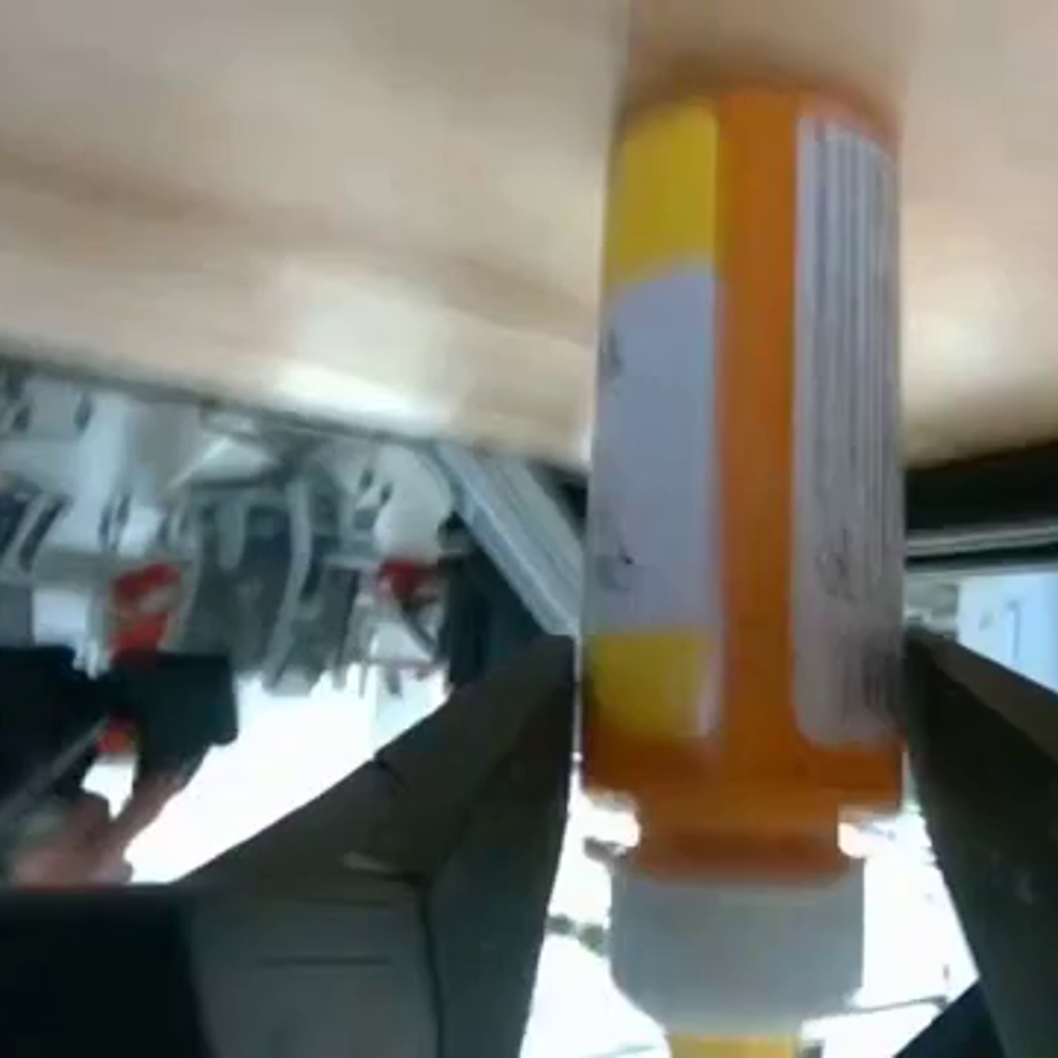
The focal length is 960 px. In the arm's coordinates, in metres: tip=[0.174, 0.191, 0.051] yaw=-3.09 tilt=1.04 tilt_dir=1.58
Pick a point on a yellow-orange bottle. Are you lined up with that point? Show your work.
Yellow-orange bottle: pixel (747, 442)
Going straight down, the gripper lands at: (789, 169)
Gap right in the picture ≈ -0.005 m
Gap up in the picture ≈ 0.021 m (as if seen from straight overhead; perspective puts the point's pixel below the landing spot)
Picture right, in the arm's axes = (cos(yaw), sin(yaw)) = (cos(-3.09), sin(-3.09)) = (-0.999, -0.052)
Picture up, in the arm's axes = (-sin(yaw), cos(yaw)) = (0.052, -0.999)
Move = gap right × picture right + gap up × picture up = -0.005 × (-0.999, -0.052) + 0.021 × (0.052, -0.999) = (0.006, -0.021) m
New position = tip + move = (0.174, 0.191) + (0.006, -0.021) = (0.180, 0.170) m
Distance to move = √(0.006² + (-0.021)²) = 0.022 m
Lined up (within 0.02 m)? 0.022 ≥ 0.02, so no
